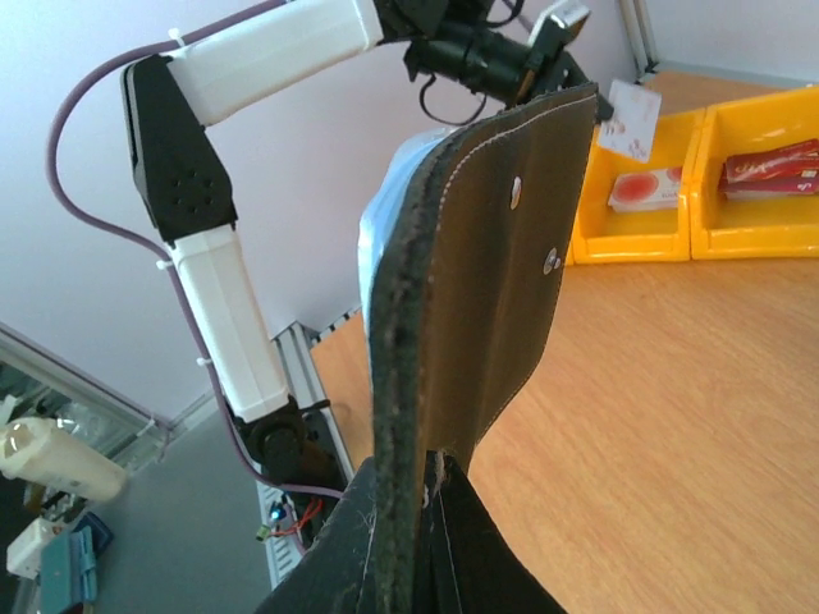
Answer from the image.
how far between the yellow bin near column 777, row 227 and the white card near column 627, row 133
About 16.0 cm.
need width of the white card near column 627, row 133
About 4.3 cm.
